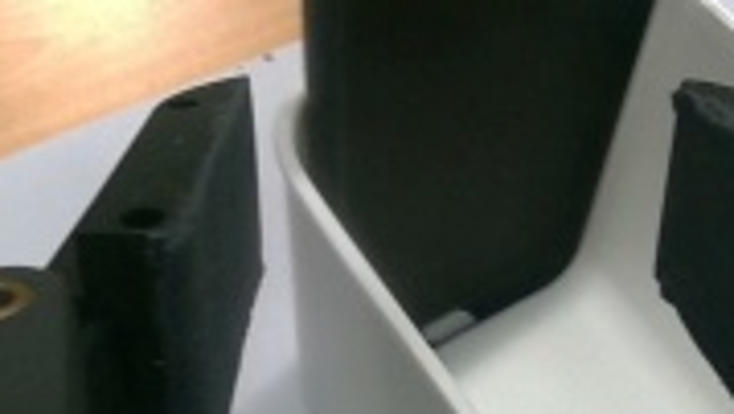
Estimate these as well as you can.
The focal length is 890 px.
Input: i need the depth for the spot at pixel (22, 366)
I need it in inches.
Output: Maybe 2.8 inches.
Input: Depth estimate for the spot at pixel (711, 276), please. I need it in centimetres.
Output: The spot at pixel (711, 276) sits about 10.5 centimetres away.
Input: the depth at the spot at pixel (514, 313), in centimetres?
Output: It's about 23.7 centimetres away.
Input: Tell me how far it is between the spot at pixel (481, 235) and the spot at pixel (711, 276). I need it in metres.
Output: About 0.103 metres apart.
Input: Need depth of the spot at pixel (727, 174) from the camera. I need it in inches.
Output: That's 3.9 inches.
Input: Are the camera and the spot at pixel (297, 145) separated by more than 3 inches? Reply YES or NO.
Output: YES
